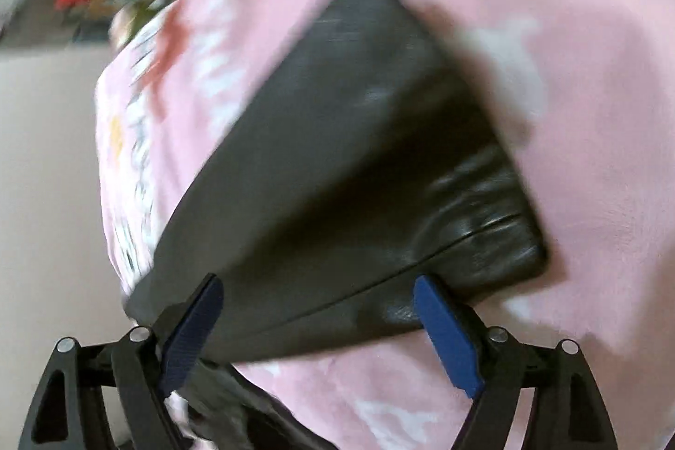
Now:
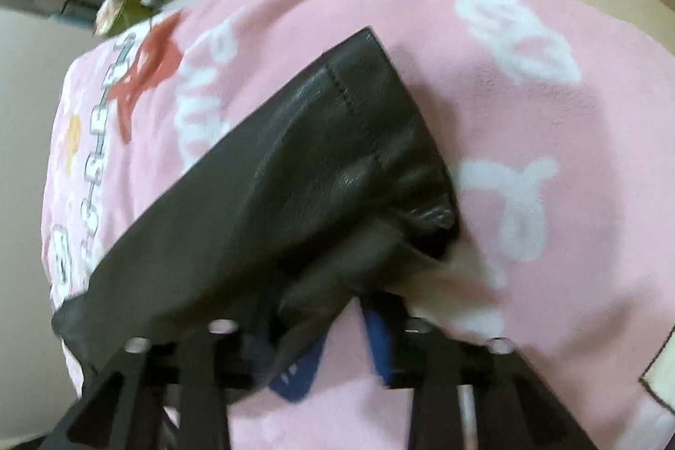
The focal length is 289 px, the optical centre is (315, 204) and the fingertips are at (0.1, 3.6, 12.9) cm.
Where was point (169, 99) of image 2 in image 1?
[190, 67]
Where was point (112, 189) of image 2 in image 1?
[159, 164]
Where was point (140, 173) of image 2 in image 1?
[181, 138]
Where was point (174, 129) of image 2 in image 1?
[199, 89]
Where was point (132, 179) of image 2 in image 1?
[175, 146]
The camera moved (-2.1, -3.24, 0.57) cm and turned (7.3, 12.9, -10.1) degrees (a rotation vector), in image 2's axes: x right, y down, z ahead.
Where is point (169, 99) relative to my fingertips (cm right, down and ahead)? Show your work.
Match in image 1: (190, 67)
Lens distortion: too large to triangulate
Depth by eye ≈ 20.0 cm
Right of the camera ≈ -11.8 cm
Down from the camera ≈ -8.5 cm
Offset = (right, down, depth) - fingertips = (-11.8, -8.5, 20.0) - (0.1, 3.6, 12.9) = (-11.9, -12.1, 7.1) cm
Would the fingertips close on that exact spot? no
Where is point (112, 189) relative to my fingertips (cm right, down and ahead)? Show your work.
Match in image 1: (159, 164)
Lens distortion: too large to triangulate
Depth by eye ≈ 24.5 cm
Right of the camera ≈ -21.2 cm
Down from the camera ≈ -1.6 cm
Offset = (right, down, depth) - fingertips = (-21.2, -1.6, 24.5) - (0.1, 3.6, 12.9) = (-21.3, -5.2, 11.6) cm
Would the fingertips close on that exact spot? no
